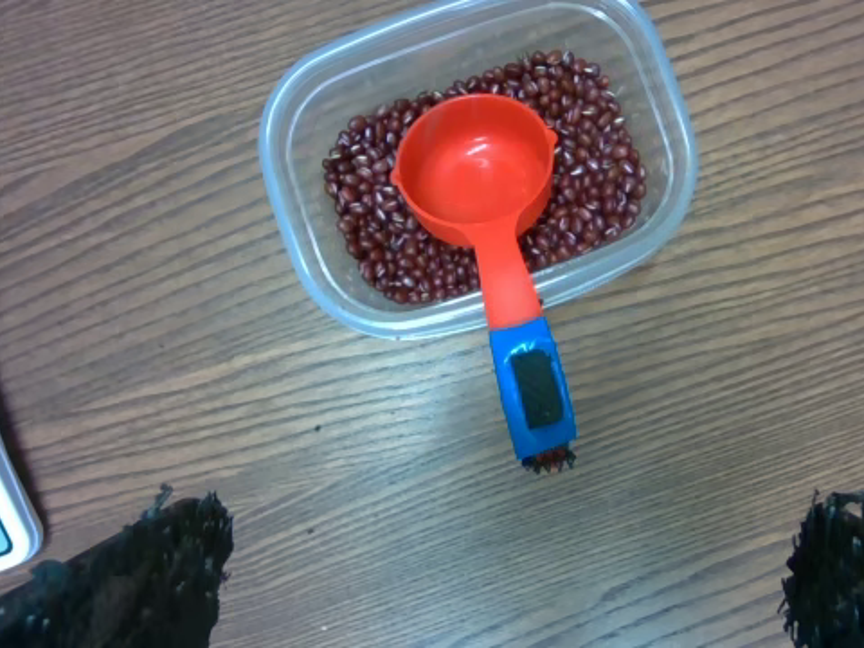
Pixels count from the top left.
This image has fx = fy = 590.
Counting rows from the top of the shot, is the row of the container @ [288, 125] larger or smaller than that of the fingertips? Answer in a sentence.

The row number is smaller for the container @ [288, 125].

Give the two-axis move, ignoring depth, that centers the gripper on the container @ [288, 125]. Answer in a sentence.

It needs 3.5 inches left and 1.9 inches up.

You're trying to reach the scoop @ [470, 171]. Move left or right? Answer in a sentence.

Pretty sure it's left.

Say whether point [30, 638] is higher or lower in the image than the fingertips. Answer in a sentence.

Point [30, 638] is lower in the image.

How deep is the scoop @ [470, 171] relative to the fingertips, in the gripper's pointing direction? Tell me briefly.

Something like 7.4 inches.

